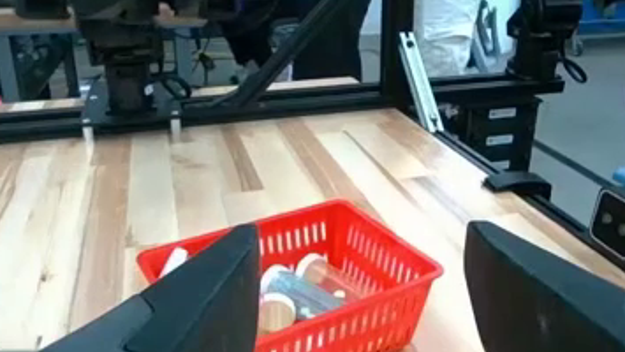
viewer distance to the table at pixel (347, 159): 63.6 centimetres
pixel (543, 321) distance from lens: 7.6 centimetres
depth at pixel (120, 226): 50.3 centimetres
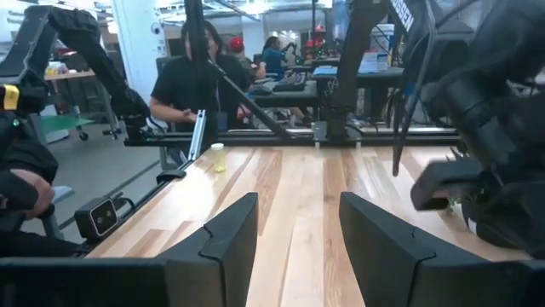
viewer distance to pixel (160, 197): 53.4 centimetres
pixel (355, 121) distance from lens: 84.1 centimetres
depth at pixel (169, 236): 41.4 centimetres
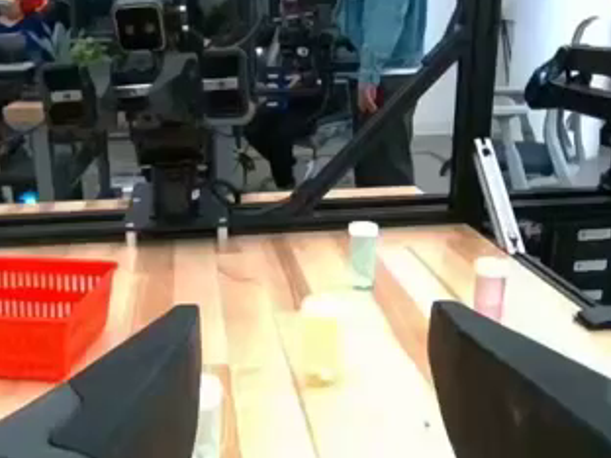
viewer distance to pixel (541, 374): 7.7 centimetres
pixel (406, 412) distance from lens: 42.2 centimetres
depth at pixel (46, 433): 6.2 centimetres
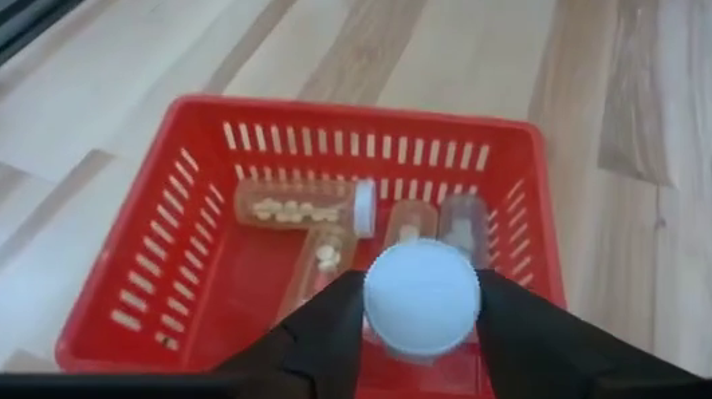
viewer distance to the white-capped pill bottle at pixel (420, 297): 9.4 centimetres
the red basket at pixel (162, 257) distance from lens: 17.5 centimetres
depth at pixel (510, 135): 17.9 centimetres
